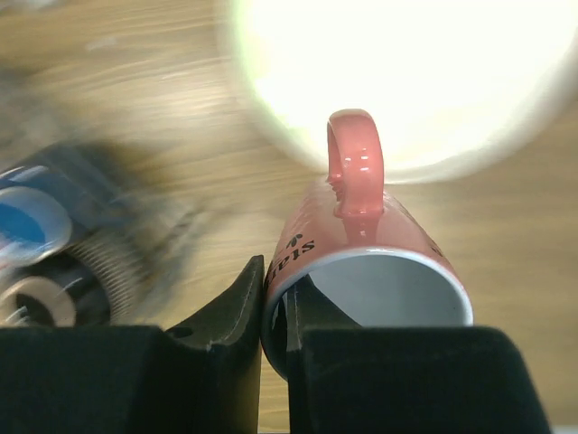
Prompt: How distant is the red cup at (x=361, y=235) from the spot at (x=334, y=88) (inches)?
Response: 6.2 in

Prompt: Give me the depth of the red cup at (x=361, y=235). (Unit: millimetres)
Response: 100 mm

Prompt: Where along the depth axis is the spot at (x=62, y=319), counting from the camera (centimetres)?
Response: 26.0 cm

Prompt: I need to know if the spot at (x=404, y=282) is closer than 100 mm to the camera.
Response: No

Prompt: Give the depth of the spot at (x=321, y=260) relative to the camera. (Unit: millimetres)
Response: 97 mm

